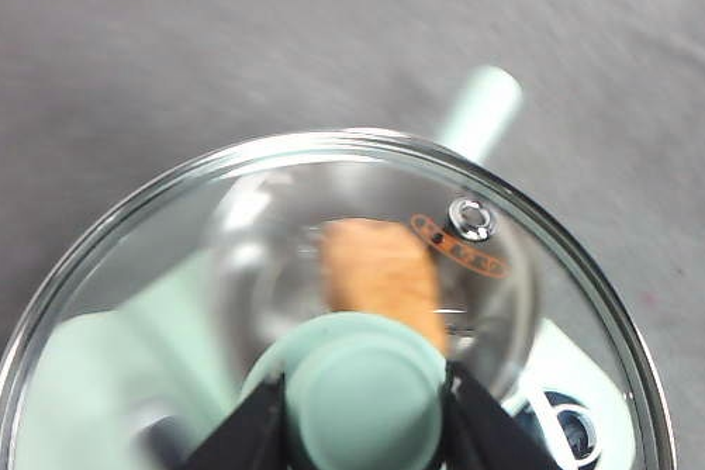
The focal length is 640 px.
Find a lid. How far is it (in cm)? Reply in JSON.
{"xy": [277, 248], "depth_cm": 17.5}
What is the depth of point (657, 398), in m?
0.160
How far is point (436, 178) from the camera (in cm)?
18.1
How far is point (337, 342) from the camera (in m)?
0.113
